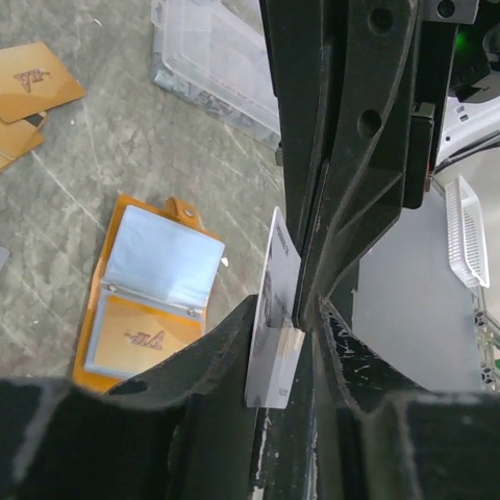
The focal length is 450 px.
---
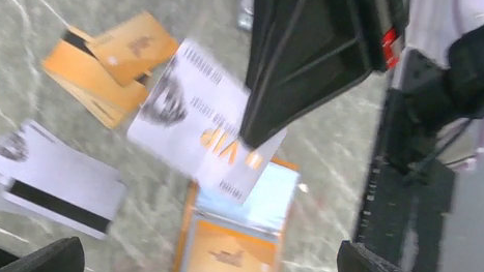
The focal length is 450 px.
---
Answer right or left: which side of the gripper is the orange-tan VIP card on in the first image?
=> left
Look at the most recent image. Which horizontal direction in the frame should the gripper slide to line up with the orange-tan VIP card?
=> left
